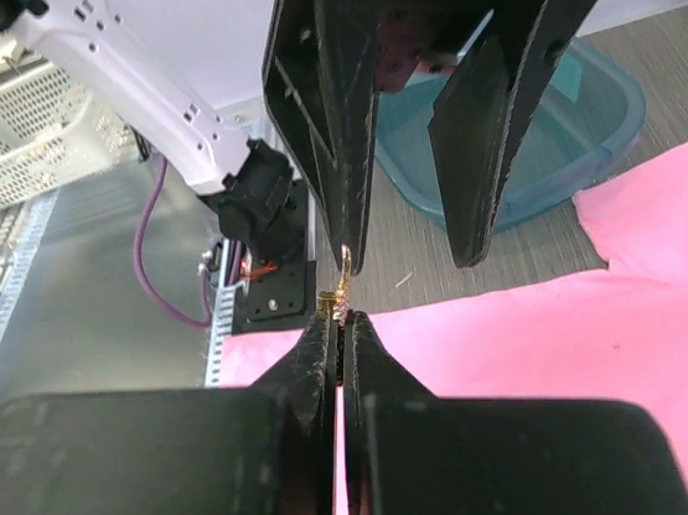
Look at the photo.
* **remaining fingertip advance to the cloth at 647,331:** 13.8 centimeters
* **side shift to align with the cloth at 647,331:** right: 25.4 centimeters
